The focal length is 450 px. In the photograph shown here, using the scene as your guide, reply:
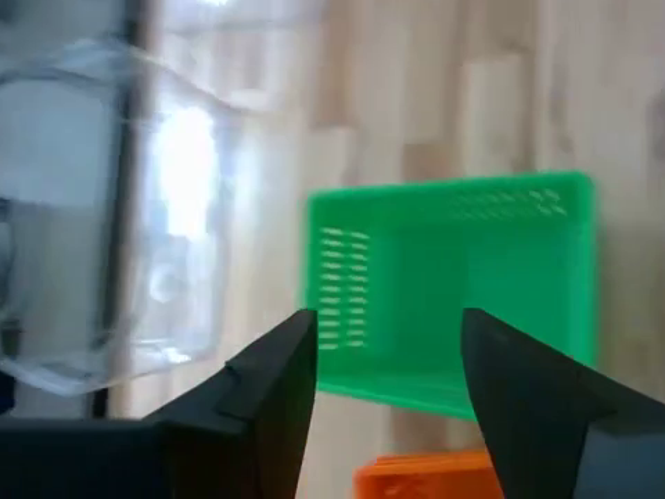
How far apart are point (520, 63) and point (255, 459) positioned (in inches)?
11.91

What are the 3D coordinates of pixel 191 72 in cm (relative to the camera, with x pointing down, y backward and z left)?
(-18.7, -48.1, 14.8)

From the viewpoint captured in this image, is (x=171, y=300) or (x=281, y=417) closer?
(x=281, y=417)

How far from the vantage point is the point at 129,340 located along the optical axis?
502 millimetres

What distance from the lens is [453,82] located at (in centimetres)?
31.1

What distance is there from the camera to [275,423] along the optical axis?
0.067 meters

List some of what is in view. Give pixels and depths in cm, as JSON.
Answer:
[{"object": "green baskets", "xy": [463, 283], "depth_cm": 29.1}]

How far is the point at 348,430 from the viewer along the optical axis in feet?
1.120

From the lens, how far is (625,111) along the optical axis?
0.249 metres

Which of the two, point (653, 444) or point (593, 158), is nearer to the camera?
point (653, 444)

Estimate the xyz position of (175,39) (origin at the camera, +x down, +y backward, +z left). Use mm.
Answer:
(-232, -503, 173)

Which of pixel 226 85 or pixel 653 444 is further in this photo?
pixel 226 85

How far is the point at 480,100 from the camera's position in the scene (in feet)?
0.983

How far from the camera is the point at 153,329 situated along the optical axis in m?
0.480

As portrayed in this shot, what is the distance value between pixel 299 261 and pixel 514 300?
177 mm

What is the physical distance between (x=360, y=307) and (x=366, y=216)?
6.5 cm

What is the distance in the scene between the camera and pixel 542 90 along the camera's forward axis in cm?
27.7

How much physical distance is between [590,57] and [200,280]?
0.370 m
